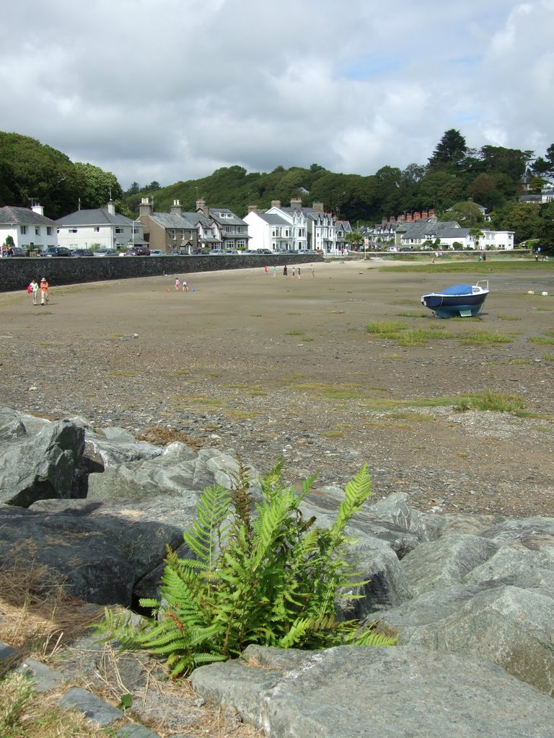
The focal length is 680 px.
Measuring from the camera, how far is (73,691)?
3.00 metres

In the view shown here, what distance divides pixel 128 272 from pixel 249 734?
220ft

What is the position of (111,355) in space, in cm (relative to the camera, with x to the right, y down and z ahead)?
(-541, -44, 2228)

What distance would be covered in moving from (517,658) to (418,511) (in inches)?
213

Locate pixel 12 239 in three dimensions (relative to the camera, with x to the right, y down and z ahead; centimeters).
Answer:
(-3061, -1499, 7894)

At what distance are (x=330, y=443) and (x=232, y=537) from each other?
806cm

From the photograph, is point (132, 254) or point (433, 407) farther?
point (132, 254)

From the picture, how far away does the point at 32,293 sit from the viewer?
47.4 metres

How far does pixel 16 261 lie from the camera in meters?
51.8

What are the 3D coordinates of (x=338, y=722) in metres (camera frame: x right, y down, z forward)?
(0.24, 1.36, 2.62)

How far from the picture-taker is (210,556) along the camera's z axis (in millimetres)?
3844

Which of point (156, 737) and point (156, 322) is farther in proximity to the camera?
point (156, 322)

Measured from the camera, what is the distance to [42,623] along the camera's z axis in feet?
12.1

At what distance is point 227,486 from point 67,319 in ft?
93.4

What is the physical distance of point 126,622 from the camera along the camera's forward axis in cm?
366

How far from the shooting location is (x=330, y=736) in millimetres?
2555

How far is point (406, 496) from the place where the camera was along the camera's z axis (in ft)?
26.2

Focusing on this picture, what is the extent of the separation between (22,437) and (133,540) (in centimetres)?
411

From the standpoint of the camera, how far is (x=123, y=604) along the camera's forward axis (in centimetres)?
438

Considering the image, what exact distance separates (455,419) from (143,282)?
52.7m

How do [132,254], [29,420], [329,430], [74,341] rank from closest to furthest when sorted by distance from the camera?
[29,420] < [329,430] < [74,341] < [132,254]

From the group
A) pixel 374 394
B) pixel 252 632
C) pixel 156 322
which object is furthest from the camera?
pixel 156 322
